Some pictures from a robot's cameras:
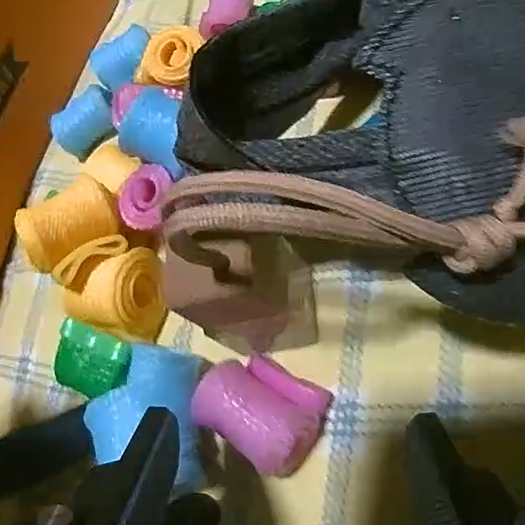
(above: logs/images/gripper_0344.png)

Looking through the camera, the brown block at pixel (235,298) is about 121 mm away.
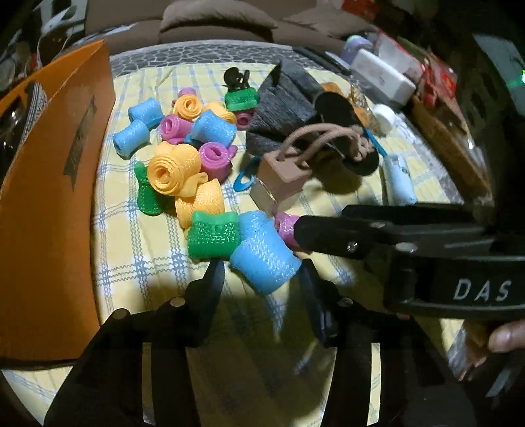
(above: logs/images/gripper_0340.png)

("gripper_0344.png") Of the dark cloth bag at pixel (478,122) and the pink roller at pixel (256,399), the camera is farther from the pink roller.
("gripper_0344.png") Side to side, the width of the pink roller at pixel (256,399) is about 37 mm.
